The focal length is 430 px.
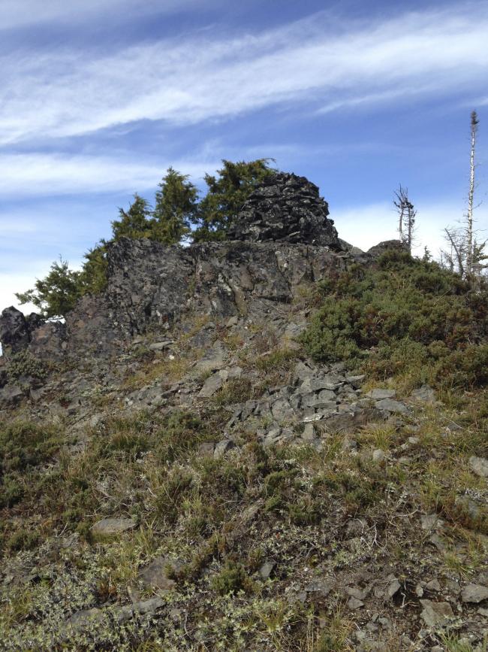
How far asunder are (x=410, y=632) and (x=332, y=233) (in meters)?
14.6

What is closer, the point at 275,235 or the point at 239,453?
the point at 239,453

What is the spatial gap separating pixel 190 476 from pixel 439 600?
400cm

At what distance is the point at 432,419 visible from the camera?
7.82 meters

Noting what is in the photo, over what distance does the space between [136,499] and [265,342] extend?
5.85 m

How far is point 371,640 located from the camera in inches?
172

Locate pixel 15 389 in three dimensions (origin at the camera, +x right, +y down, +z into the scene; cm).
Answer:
(-731, 202, 1370)

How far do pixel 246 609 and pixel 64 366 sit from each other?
37.6ft

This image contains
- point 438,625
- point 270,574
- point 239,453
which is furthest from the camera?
point 239,453

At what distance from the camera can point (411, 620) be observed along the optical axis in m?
4.55

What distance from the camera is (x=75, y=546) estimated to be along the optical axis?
21.7 ft

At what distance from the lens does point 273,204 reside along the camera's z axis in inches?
688

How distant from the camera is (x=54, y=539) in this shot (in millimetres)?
6863

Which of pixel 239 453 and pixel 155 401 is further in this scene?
pixel 155 401

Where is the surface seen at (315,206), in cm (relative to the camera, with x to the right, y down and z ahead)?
(294, -489, 1758)

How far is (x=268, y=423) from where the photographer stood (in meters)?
8.57

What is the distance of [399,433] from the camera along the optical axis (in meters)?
7.46

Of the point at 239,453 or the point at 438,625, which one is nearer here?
the point at 438,625

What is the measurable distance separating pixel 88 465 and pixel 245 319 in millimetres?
7056

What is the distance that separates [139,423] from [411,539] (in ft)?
19.8

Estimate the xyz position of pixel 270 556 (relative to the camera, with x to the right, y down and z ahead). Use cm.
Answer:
(35, 304, 565)

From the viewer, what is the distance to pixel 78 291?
24.3 m

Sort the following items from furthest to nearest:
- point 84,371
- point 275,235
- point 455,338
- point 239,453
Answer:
point 275,235
point 84,371
point 455,338
point 239,453
